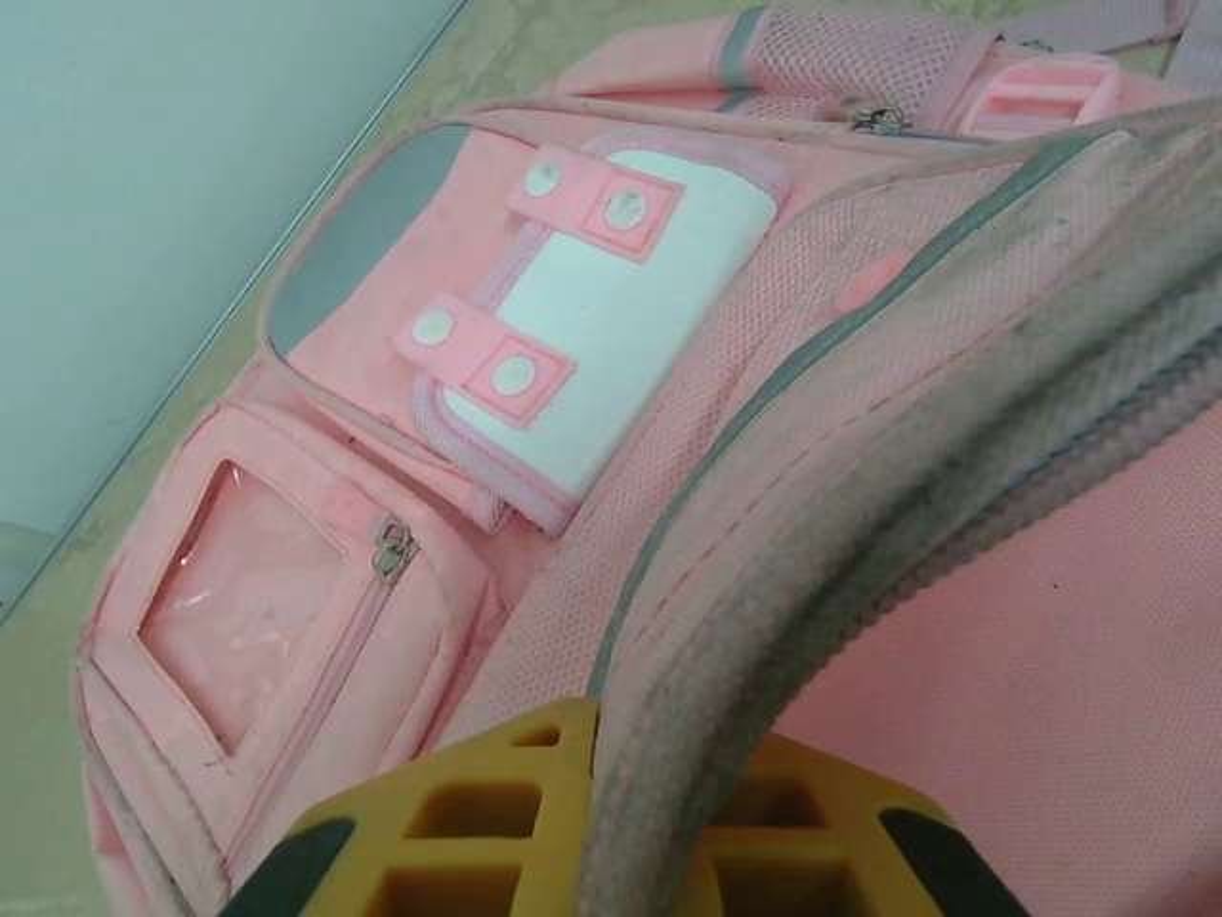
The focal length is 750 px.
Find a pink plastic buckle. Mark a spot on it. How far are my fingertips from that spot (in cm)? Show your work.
Where the fingertips would meet: at (609, 725), depth: about 9.4 cm
Pink plastic buckle: at (608, 205), depth: about 21.8 cm
Forward = object depth - fingertip depth = 21.8 - 9.4 = 12.4 cm
Right of the fingertips: about 0.1 cm
Down from the fingertips: about -10.7 cm
Total distance = sqrt(forward^2 + right^2 + down^2) = sqrt(12.4^2 + 0.1^2 + (-10.7)^2) = 16.4 cm
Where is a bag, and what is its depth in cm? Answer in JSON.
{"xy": [722, 344], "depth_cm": 17.4}
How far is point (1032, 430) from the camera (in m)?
0.049
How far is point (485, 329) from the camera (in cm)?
21.6
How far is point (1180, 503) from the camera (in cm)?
13.0
